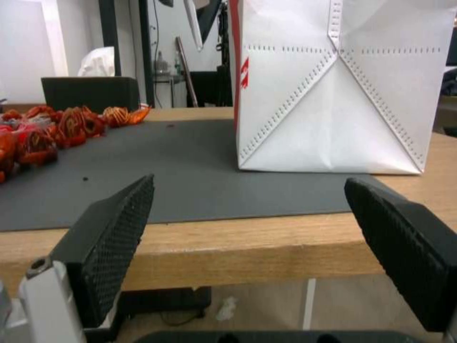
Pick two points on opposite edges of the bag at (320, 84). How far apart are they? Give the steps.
True span ≈ 19.0 cm
Edges: (239, 83), (440, 87)
Span in pixels = √((440 - 239)² + (87 - 83)²) = 201 px
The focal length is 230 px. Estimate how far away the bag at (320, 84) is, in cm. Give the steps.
Depth = focal length · true span / span in pixels = 230 · 19.0 / 201 = 21.7 cm
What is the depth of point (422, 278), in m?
0.073
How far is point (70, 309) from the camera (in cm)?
6.2
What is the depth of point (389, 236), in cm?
8.7
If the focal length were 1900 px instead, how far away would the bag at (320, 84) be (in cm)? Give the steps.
Depth = focal length · true span / span in pixels = 1900 · 19.0 / 201 = 179.6 cm
